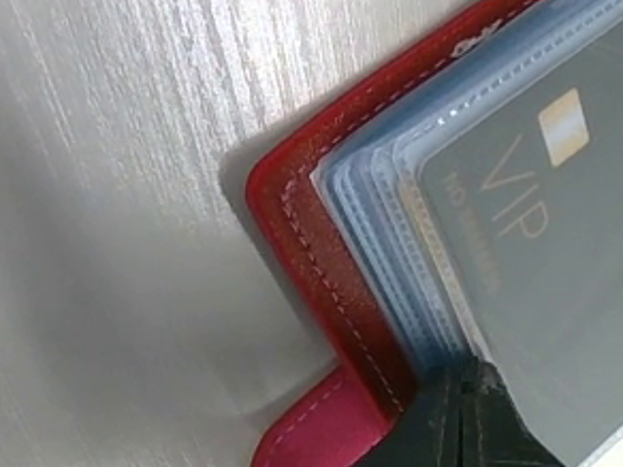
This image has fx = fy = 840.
Q: Is the spot at pixel (39, 365) nearer than 0.3 m to the camera or not?
A: Yep.
Q: What's the depth of the spot at pixel (515, 306) in this frame in m? Reply in plain English.
A: By my estimate, the spot at pixel (515, 306) is 0.139 m from the camera.
Q: Guess how far the spot at pixel (86, 1) is from the lens. I need it in m. Reply in plain English.
A: The camera sees the spot at pixel (86, 1) at a depth of 0.104 m.
Q: how far apart the spot at pixel (382, 263) and the spot at pixel (515, 306)
I need it in m. Reply in plain English.
A: The 3D distance between the spot at pixel (382, 263) and the spot at pixel (515, 306) comes to 0.028 m.
Q: what depth is the spot at pixel (587, 109) at
I need it in m. Reply in plain English.
A: The distance from the camera to the spot at pixel (587, 109) is 0.131 m.
Q: distance camera the spot at pixel (382, 263)
I need it in m. Reply in plain English.
A: The spot at pixel (382, 263) sits 0.127 m from the camera.
Q: For this image, determine the depth of the spot at pixel (208, 269). I need it in m. Reply in plain English.
A: Along the camera's viewing axis, the spot at pixel (208, 269) is 0.124 m out.
Q: What's the z-distance of the spot at pixel (412, 306) from the camera in m? Reply in plain English.
A: The scene depth at the spot at pixel (412, 306) is 0.132 m.
